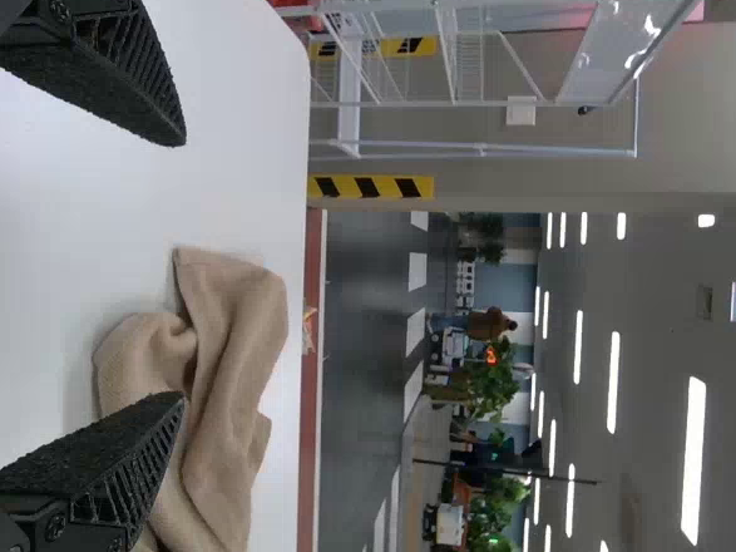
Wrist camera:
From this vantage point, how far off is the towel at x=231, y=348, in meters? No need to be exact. 0.40 m.
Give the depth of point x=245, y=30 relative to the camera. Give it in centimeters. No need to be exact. 48 cm.
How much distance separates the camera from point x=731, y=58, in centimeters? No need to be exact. 186 cm.
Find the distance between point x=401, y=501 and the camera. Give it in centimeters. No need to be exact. 656 cm.
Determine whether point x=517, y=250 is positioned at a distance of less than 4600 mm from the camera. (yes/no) No.
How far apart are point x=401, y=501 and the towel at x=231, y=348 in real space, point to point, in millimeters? 6840 mm.
